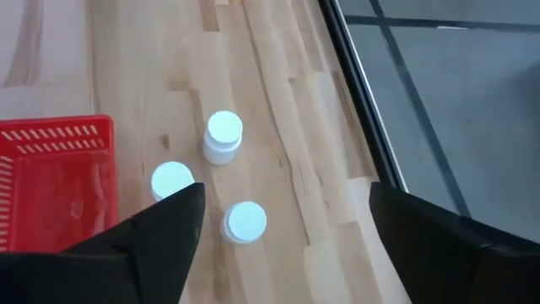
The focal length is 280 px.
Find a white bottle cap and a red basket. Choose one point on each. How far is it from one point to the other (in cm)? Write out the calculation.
White bottle cap: pixel (171, 176), depth ≈ 25.0 cm
Red basket: pixel (56, 150), depth ≈ 28.9 cm
Offset across the image ≈ 13.8 cm
Depth offset = 28.9 - 25.0 = 3.9 cm
Straight-line distance = √(offset across the image² + depth offset²) = √(13.8² + 3.9²) = 14.3 cm
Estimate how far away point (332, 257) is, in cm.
33.5
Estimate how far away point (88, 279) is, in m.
0.044
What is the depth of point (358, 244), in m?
0.349
